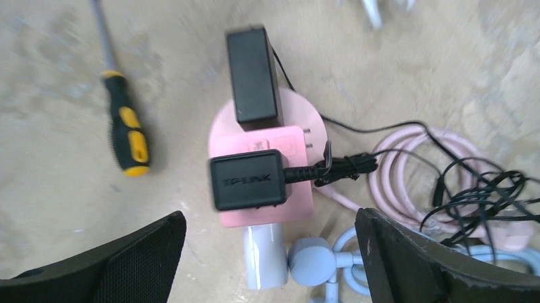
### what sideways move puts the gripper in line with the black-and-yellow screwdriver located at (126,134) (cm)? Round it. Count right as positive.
-13

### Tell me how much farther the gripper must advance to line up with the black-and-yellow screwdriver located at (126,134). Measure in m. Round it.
0.11

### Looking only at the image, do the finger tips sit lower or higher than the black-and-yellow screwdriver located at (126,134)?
lower

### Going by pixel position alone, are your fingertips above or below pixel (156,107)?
below

